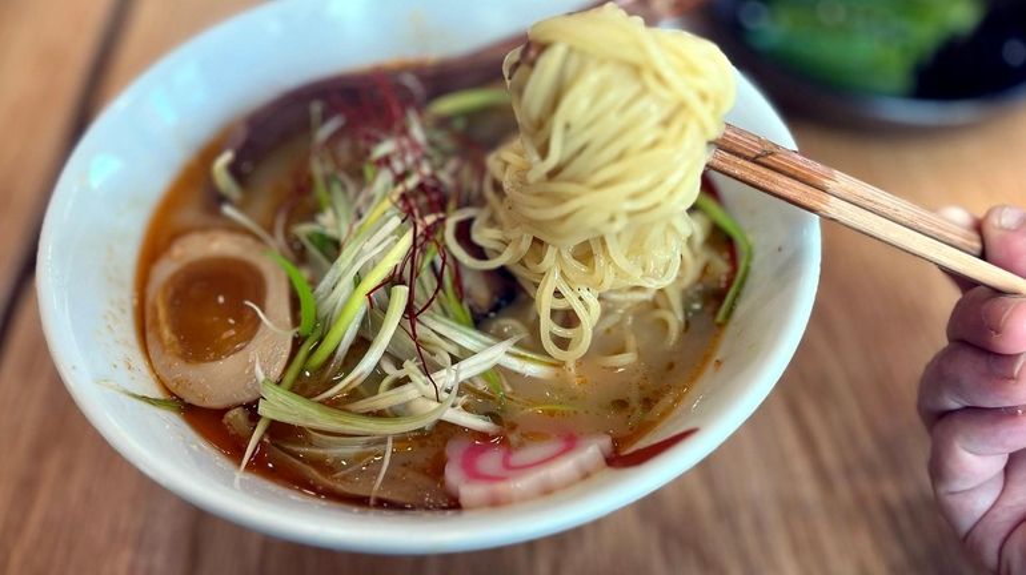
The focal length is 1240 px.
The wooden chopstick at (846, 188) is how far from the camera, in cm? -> About 34.3 cm.
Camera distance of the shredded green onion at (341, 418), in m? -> About 0.344 m.
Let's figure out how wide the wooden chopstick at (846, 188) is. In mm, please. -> About 7 mm.
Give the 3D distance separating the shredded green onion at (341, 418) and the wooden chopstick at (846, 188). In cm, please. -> About 15.4 cm.
